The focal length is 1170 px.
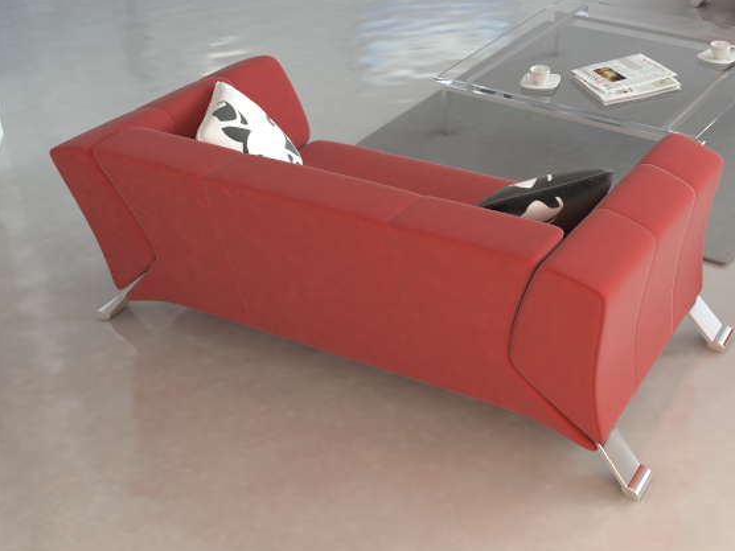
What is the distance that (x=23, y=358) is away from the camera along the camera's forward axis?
3867 millimetres

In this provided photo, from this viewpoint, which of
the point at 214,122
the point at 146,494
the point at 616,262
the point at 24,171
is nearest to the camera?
the point at 616,262

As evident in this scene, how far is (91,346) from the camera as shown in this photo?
3891 millimetres

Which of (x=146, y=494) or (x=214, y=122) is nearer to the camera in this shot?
(x=146, y=494)

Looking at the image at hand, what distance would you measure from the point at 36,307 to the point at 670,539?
89.8 inches

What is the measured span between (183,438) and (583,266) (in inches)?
53.4

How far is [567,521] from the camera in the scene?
3.05 m

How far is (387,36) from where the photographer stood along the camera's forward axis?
5982 millimetres

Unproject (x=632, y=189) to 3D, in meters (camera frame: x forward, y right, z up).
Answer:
(3.05, 0.70, 0.23)

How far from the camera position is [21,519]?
3.25 metres

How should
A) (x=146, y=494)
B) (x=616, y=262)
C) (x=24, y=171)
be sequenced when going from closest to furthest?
1. (x=616, y=262)
2. (x=146, y=494)
3. (x=24, y=171)

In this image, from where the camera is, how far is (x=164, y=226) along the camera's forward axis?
3488 millimetres

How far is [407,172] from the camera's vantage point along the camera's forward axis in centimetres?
388

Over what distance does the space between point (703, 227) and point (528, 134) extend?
155 centimetres

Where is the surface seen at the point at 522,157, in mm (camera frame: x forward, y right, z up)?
(4727, 632, 478)

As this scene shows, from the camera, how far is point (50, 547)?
3.16 metres

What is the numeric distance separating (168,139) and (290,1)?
10.7ft

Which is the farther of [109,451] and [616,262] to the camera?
[109,451]

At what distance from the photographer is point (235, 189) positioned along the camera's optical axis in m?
3.18

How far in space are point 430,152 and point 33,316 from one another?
1699 millimetres

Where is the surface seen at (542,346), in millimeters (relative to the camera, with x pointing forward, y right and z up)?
(2925, 438, -178)

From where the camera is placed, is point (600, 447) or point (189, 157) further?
point (189, 157)

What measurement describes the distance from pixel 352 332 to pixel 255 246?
1.19 ft
